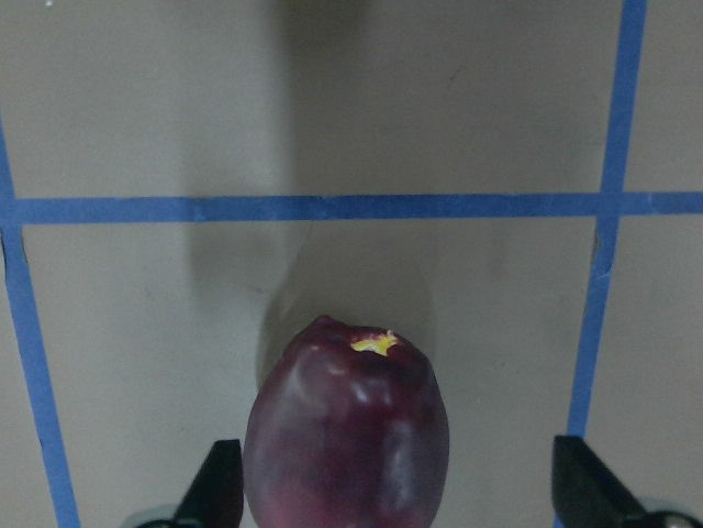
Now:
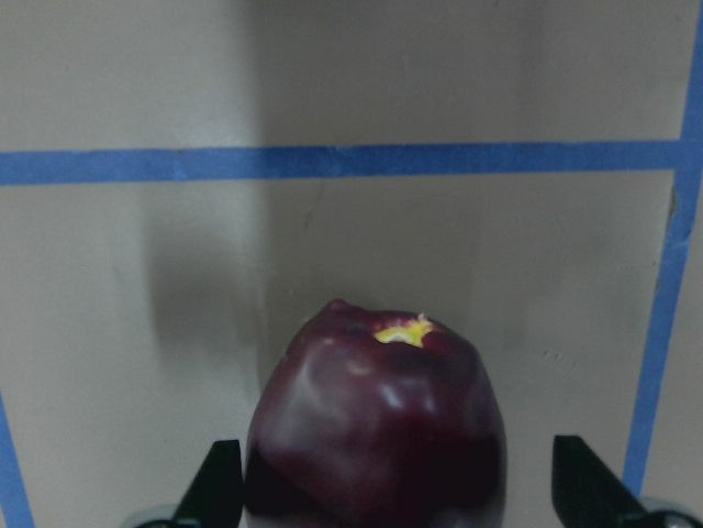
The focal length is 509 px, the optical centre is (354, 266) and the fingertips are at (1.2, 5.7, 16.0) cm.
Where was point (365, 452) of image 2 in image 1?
[338, 435]
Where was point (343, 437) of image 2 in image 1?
[321, 423]
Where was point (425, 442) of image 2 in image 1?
[384, 429]
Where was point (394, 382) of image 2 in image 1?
[363, 381]
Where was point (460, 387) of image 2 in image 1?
[413, 389]
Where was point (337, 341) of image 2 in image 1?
[321, 348]
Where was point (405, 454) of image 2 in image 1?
[369, 438]
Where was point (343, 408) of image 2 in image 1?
[323, 399]
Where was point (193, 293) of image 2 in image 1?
[208, 307]
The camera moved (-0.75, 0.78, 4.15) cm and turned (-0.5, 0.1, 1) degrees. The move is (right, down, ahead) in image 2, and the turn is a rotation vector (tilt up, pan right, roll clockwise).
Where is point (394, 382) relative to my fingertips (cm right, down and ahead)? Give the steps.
In image 1: (363, 381)
Lens distortion: small
Corrected for the turn = (363, 381) rotated by (0.5, -0.1, -1) degrees = (364, 376)
Shift in x = 364 - 394 = -30 px
Pixels from centre = 364 - 354 = 10 px
Depth = (focal length * move right - pixels from centre * move ahead) / shift = (509 * (-0.75) - 10 * 4.15) / (-30) = (-381.75 - 41.5) / (-30) = -423.25 / (-30) = 14.1 cm
Right of the camera = (x - centre x) * depth / focal length = (394 - 354) * 14.1 / 509 = 1.1 cm
Down from the camera = (y - centre y) * depth / focal length = (382 - 266) * 14.1 / 509 = 3.2 cm
Offset = (right, down, depth) - fingertips = (1.1, 3.2, 14.1) - (1.2, 5.7, 16.0) = (-0.1, -2.5, -1.9) cm
Between the fingers? no
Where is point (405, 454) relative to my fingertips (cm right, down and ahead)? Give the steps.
In image 1: (369, 438)
Lens distortion: small
Corrected for the turn = (369, 438) rotated by (0.5, -0.1, -1) degrees = (371, 433)
Shift in x = 371 - 405 = -34 px
Pixels from centre = 371 - 354 = 17 px
Depth = (focal length * move right - pixels from centre * move ahead) / shift = (509 * (-0.75) - 17 * 4.15) / (-34) = (-381.75 - 70.55) / (-34) = -452.3 / (-34) = 13.3 cm
Right of the camera = (x - centre x) * depth / focal length = (405 - 354) * 13.3 / 509 = 1.3 cm
Down from the camera = (y - centre y) * depth / focal length = (454 - 266) * 13.3 / 509 = 4.9 cm
Offset = (right, down, depth) - fingertips = (1.3, 4.9, 13.3) - (1.2, 5.7, 16.0) = (0.1, -0.8, -2.7) cm
Between the fingers? maybe
